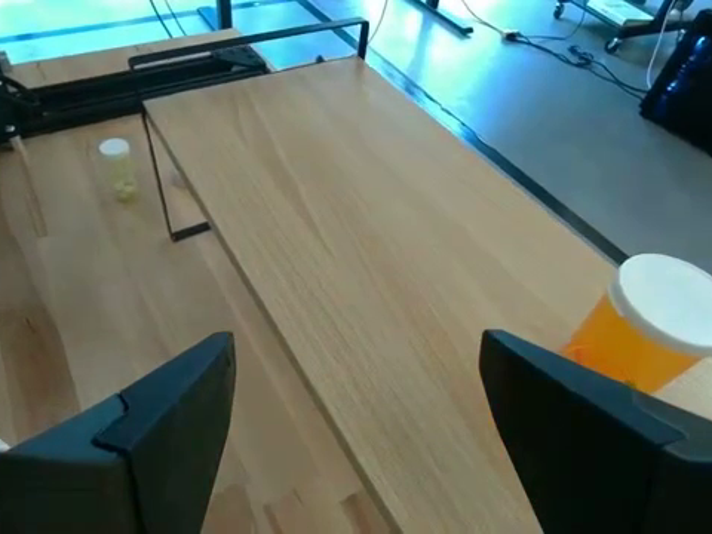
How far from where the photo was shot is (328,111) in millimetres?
364

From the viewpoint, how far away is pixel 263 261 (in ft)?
0.857

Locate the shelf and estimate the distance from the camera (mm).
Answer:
(325, 209), 294 mm

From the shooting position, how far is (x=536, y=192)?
1.872 meters

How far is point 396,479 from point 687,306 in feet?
0.423

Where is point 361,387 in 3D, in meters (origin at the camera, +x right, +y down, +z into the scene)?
(0.002, 0.055, 0.220)

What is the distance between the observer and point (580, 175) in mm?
1972

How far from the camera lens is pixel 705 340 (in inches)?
7.02

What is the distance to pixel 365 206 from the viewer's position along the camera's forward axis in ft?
0.989

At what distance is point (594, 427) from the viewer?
7.2 cm

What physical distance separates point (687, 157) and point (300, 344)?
2461 mm

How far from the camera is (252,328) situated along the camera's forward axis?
0.402 metres

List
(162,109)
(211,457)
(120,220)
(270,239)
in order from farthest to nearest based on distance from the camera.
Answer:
1. (120,220)
2. (162,109)
3. (270,239)
4. (211,457)

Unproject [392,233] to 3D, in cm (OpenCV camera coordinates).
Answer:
(2.1, -2.0, 28.9)

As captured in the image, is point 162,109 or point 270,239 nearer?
point 270,239

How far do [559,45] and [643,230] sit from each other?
1.368 metres

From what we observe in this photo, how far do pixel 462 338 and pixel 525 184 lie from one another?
178.1cm

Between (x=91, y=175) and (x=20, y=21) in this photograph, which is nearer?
(x=91, y=175)
